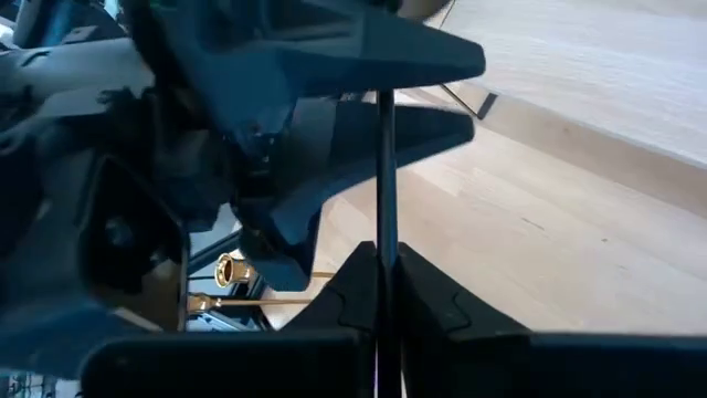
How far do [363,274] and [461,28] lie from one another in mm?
315

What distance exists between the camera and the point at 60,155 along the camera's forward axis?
0.087 metres

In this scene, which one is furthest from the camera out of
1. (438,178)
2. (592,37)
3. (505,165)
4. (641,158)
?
(438,178)

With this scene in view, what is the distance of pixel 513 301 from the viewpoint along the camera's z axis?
391mm

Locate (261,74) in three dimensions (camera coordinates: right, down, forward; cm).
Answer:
(-2.4, -3.3, 9.4)

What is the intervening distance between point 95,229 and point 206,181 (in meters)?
0.036

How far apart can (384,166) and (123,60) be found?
0.277ft

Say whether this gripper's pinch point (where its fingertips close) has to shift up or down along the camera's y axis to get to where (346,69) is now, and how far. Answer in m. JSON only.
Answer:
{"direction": "up", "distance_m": 0.053}

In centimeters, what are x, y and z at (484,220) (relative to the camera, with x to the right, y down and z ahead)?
(15.9, 2.6, 43.0)

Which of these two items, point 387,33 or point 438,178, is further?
point 438,178

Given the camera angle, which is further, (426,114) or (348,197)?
(348,197)

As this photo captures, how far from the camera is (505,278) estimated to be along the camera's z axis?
401mm

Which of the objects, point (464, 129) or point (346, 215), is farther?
point (346, 215)

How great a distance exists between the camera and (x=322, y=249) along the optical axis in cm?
61.2

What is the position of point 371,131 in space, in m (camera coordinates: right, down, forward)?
(0.007, -0.024, 0.130)

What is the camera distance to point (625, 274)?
32.9cm

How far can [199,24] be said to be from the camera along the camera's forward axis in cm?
8.3

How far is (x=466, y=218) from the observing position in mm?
446

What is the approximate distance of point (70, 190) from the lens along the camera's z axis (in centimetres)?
8.5

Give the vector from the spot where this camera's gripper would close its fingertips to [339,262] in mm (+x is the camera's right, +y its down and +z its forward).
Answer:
(-30, 84, 468)

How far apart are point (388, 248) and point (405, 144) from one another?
0.044 meters

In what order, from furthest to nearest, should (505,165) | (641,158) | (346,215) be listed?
(346,215)
(505,165)
(641,158)

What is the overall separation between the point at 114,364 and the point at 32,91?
0.378 feet

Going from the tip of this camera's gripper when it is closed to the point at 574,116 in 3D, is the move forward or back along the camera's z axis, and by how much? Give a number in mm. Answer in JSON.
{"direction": "forward", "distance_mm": 139}

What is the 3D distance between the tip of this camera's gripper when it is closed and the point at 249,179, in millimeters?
60

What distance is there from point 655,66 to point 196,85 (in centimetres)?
26.9

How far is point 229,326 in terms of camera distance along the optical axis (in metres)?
0.636
